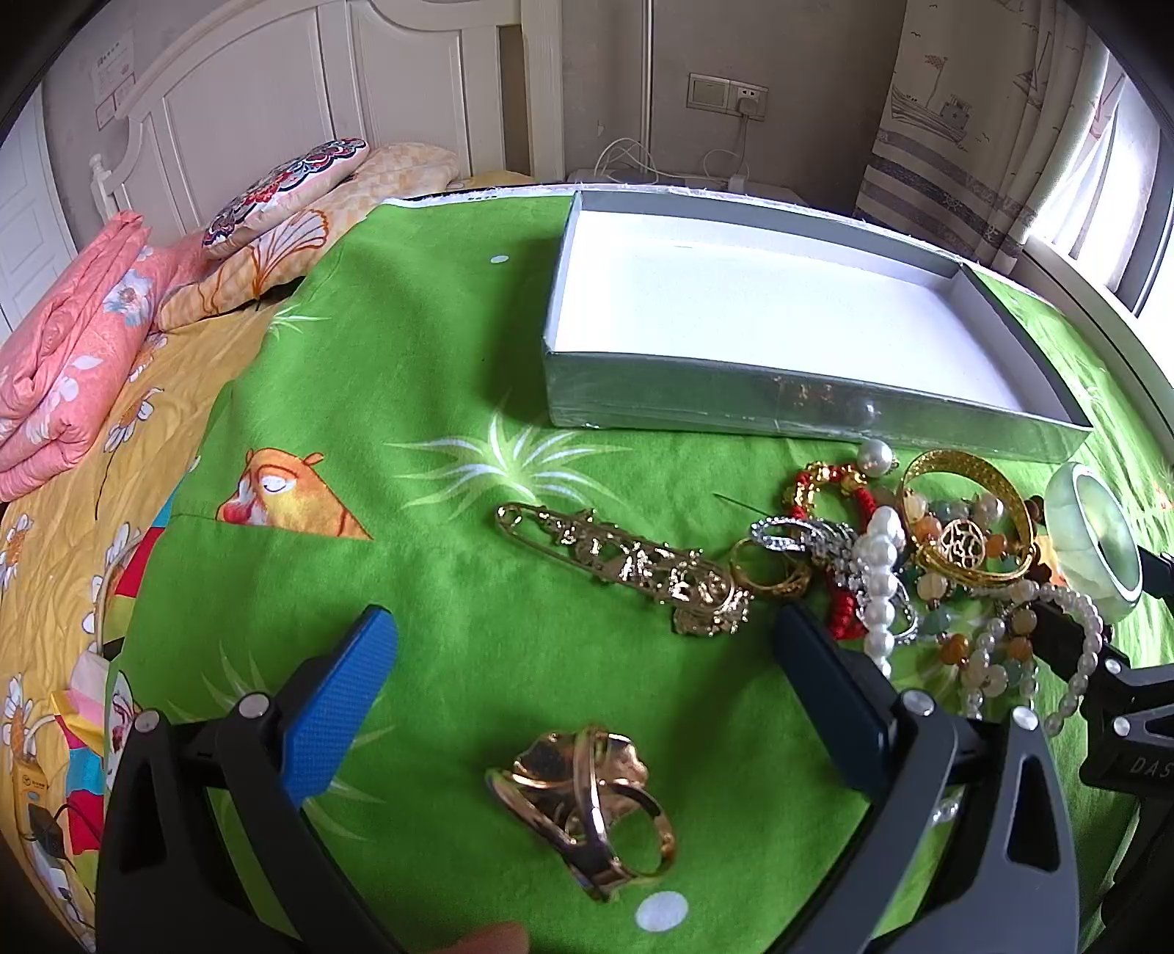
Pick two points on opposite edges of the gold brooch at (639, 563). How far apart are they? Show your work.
Physical span ≈ 6.4 cm
Opposite edges: (543, 508), (741, 622)
Span in pixels = sqrt((741 - 543)^2 + (622 - 508)^2) = 228 px
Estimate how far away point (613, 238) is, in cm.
23.8
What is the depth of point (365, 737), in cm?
9.4
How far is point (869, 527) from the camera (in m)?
0.099
